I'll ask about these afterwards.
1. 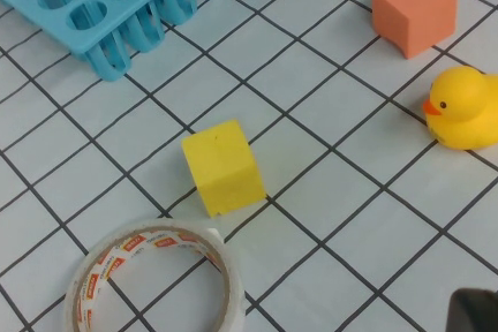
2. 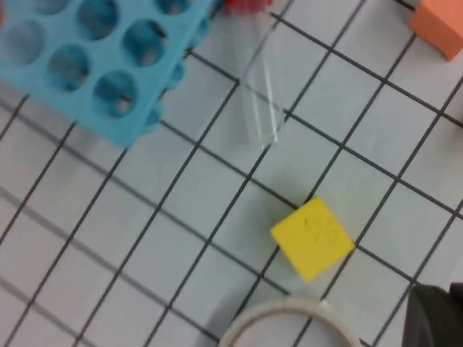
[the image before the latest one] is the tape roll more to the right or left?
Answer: Left
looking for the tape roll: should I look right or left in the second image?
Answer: Right
